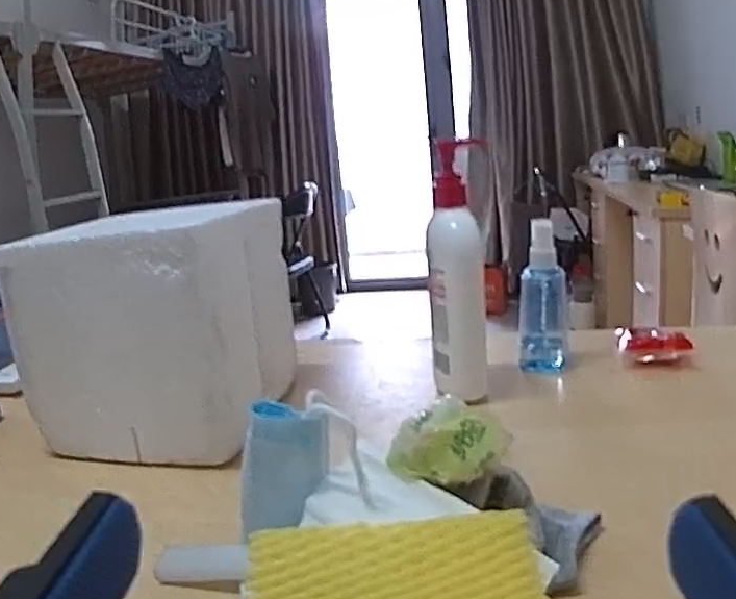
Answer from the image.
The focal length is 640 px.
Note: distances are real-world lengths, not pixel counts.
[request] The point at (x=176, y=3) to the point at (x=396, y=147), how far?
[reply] About 178 centimetres
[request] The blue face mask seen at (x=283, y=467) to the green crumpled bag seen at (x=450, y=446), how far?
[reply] About 8 centimetres
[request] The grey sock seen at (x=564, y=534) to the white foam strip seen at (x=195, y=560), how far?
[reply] About 18 centimetres
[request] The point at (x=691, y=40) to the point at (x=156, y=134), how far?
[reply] About 327 centimetres
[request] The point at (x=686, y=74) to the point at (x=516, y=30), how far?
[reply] About 106 centimetres
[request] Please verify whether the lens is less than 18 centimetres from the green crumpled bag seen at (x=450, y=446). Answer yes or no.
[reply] No
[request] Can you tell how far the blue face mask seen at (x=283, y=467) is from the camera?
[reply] About 29 centimetres
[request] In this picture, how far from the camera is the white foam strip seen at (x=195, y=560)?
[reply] About 29 centimetres
